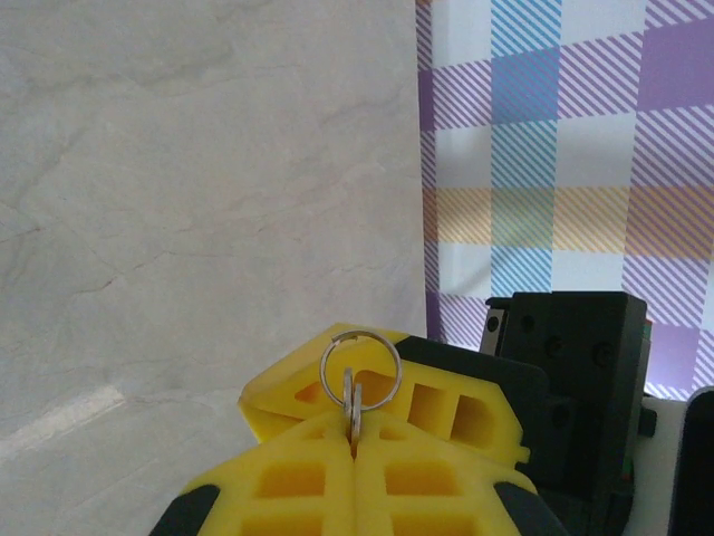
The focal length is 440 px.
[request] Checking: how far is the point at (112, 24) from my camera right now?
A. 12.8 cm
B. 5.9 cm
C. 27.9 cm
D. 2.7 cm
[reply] C
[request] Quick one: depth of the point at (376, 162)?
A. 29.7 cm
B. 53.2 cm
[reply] B
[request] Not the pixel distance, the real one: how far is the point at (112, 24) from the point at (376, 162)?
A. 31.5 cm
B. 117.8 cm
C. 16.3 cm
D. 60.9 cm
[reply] A
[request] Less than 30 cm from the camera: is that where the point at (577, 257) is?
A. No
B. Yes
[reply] A
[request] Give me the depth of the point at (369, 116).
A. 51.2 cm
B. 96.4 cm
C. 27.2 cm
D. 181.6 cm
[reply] A
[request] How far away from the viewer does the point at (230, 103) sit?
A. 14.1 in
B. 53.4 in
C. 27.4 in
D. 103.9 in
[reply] A
